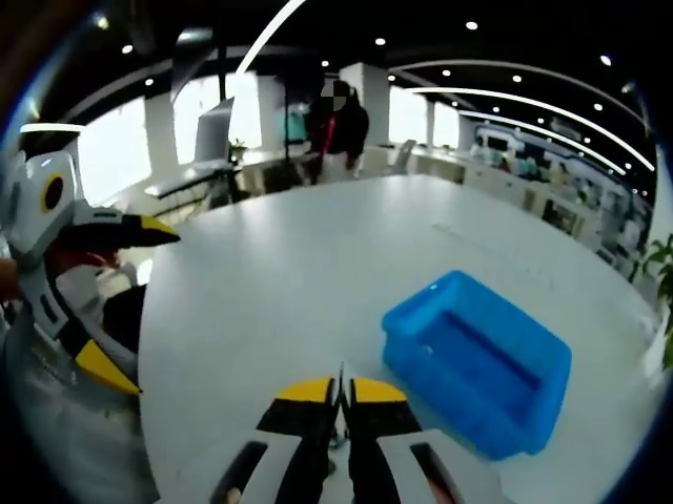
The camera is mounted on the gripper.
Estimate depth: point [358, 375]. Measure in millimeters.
183 millimeters from the camera.
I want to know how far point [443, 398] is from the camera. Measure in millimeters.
135 millimeters or so.
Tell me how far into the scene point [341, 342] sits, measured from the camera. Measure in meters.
0.213 meters from the camera.
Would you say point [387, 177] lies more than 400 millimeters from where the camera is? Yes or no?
yes
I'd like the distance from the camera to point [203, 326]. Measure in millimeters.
It's about 223 millimeters away.
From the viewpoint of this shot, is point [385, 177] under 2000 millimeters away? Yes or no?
yes
